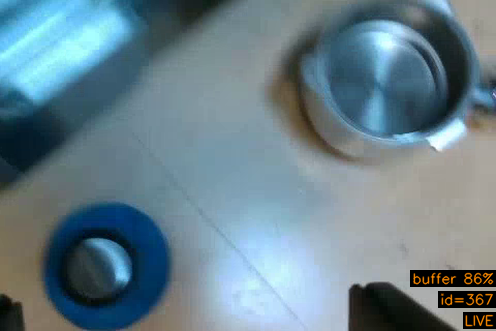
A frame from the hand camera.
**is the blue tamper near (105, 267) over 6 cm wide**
no

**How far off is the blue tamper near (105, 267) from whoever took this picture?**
The depth is 25.2 cm.

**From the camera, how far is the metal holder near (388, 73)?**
About 25.2 cm from the camera.

